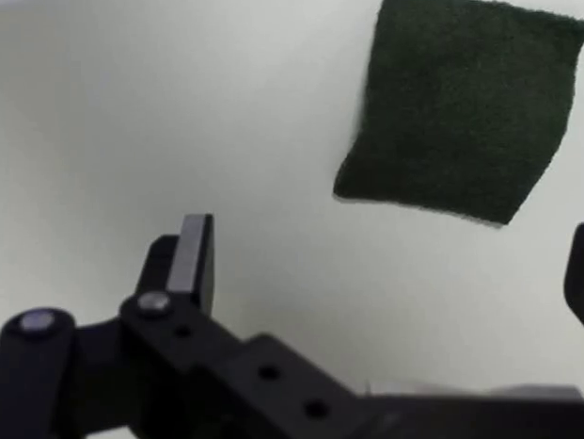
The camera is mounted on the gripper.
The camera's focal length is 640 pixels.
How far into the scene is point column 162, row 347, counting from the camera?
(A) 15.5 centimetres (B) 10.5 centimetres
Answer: B
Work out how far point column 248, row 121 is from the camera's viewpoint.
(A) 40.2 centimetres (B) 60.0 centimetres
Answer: A
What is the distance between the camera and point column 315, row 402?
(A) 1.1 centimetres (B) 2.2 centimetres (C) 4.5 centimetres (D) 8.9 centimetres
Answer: D
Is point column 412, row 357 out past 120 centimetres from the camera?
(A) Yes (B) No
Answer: B
